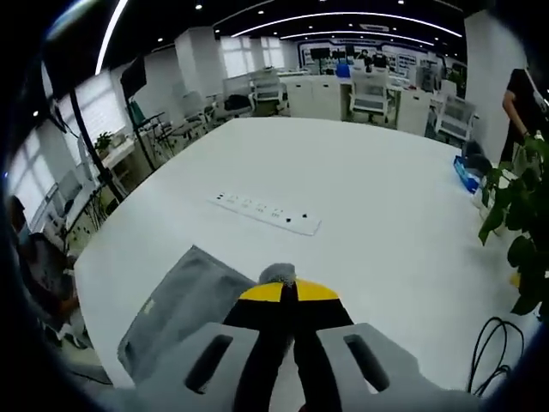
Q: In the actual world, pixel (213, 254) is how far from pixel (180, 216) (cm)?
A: Approx. 17.6 cm
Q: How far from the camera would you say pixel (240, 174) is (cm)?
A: Approx. 52.0 cm
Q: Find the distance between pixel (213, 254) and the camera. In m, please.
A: Approx. 0.328 m
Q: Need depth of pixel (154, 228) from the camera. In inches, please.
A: Approx. 15.8 in
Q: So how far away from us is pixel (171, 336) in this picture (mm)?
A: Approx. 201 mm
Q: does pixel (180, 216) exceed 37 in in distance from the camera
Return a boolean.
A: False
